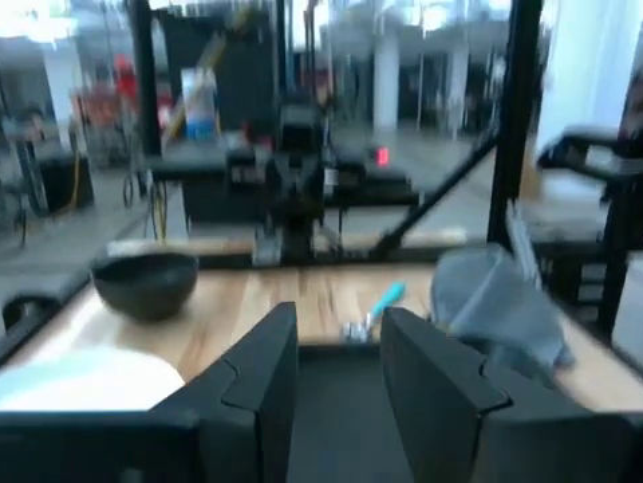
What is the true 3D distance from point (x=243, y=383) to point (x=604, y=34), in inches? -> 170.5 inches
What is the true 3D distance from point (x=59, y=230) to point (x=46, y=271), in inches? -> 37.8 inches
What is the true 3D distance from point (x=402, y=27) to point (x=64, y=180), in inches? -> 142.9 inches
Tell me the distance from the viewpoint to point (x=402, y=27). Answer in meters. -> 4.461 meters
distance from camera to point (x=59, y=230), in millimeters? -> 3776 millimeters
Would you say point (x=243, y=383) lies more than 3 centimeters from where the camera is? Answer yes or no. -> yes
